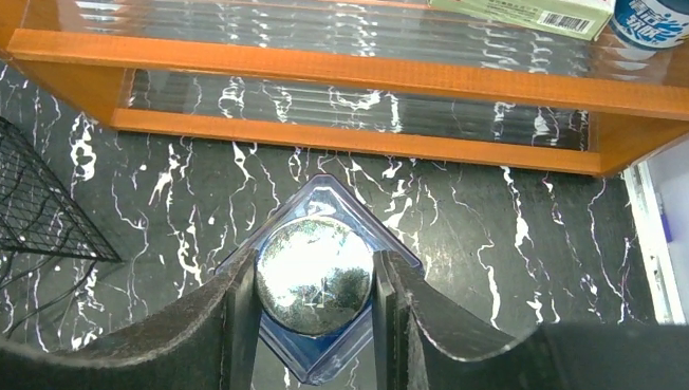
the surface at [5, 77] depth (from camera):
48.5 cm.
the surface at [130, 146] depth (from camera):
46.5 cm.
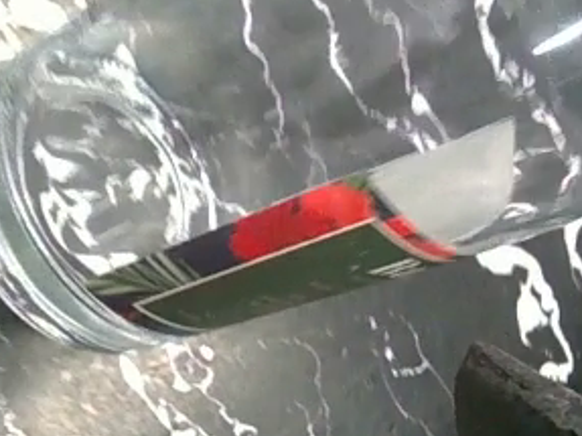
the surface at [280, 434] depth (from camera):
30.4 cm.
the surface at [493, 418] depth (from camera):
12.6 cm.
